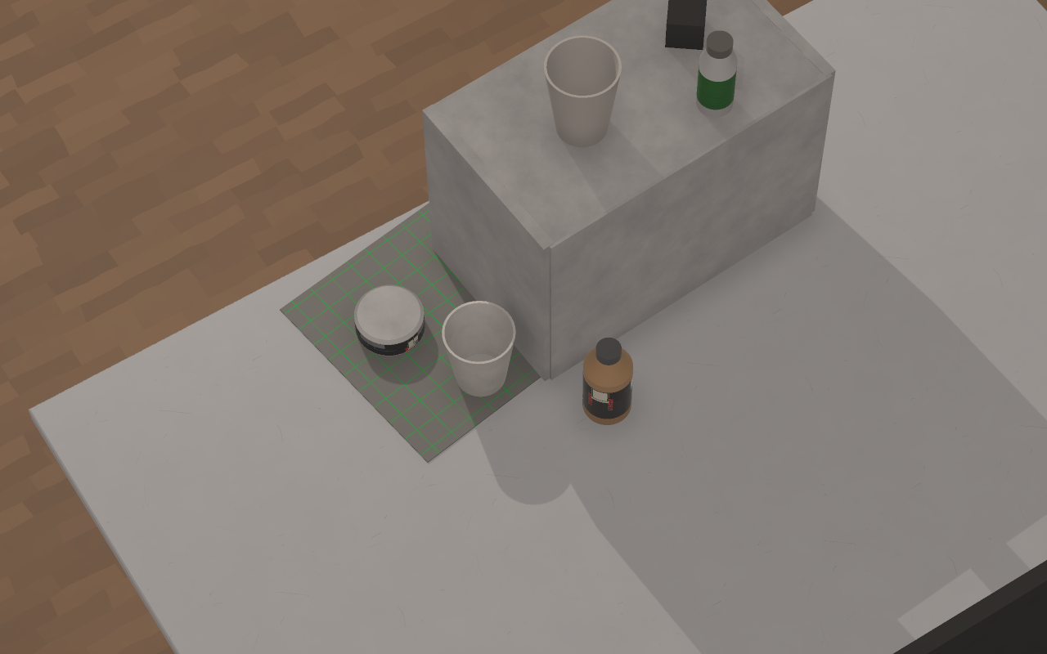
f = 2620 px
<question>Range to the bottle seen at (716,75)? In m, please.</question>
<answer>Approx. 2.93 metres.</answer>
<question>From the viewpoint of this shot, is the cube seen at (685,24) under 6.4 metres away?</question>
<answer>Yes.</answer>
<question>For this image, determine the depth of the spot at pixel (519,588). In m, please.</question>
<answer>Approx. 3.02 metres.</answer>
